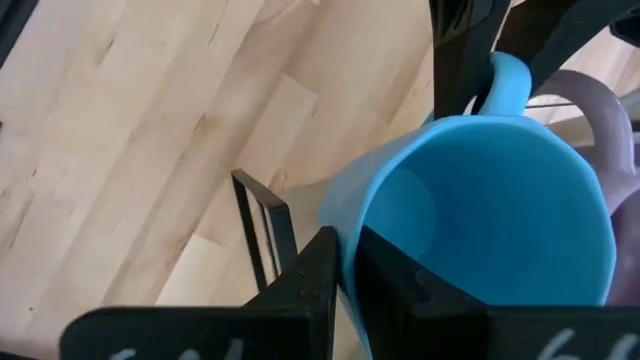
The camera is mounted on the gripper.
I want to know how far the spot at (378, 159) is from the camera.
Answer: 3.9 in
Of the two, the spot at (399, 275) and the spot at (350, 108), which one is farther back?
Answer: The spot at (350, 108)
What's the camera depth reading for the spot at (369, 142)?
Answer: 15.0 in
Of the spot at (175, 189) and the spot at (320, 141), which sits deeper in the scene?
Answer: The spot at (320, 141)
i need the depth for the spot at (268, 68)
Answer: 13.0 in
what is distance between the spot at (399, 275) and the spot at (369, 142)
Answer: 12.6 in
